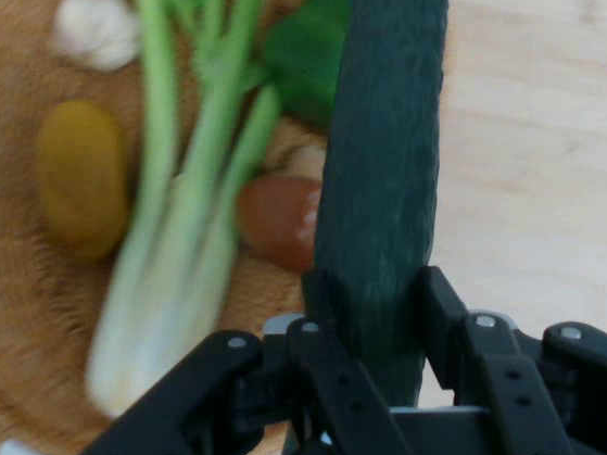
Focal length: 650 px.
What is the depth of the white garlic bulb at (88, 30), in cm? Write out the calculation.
Real size ~ 4.7 cm
Endpoints: (53, 30), (139, 30)
Apparent size = 139 - 53 = 86 px
Distance from the camera = focal length * real size / apparent size = 650 * 4.7 / 86 = 35.5 cm
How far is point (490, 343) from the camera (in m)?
0.14
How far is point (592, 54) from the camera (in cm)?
43.5
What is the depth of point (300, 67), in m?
0.37
